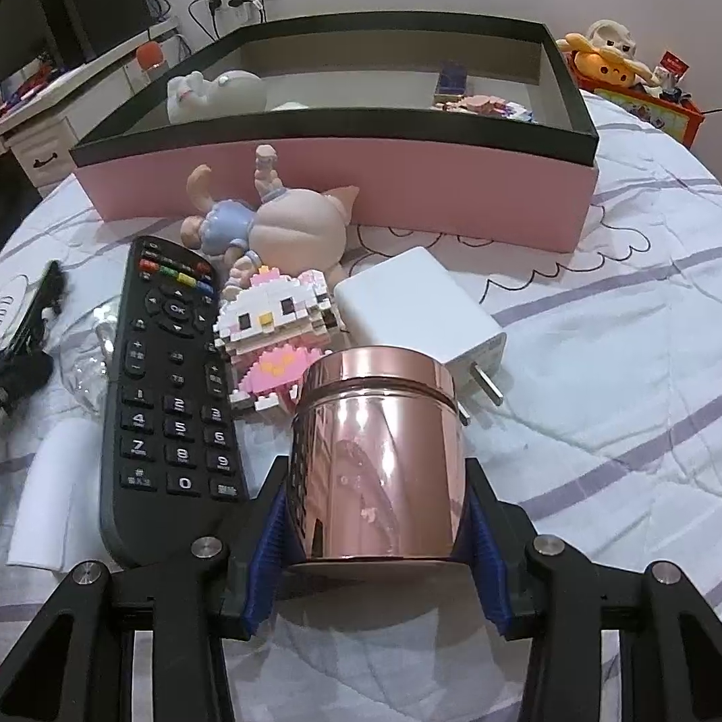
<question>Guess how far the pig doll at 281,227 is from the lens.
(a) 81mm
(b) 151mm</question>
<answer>(b) 151mm</answer>
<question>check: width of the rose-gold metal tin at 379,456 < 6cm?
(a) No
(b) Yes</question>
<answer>(b) Yes</answer>
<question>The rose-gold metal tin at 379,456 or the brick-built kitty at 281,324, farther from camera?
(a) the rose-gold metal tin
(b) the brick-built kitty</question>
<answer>(b) the brick-built kitty</answer>
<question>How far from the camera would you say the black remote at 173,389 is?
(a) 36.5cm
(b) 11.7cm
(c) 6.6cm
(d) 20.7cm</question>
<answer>(b) 11.7cm</answer>
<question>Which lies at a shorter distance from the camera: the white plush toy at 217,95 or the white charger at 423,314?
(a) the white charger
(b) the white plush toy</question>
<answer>(a) the white charger</answer>
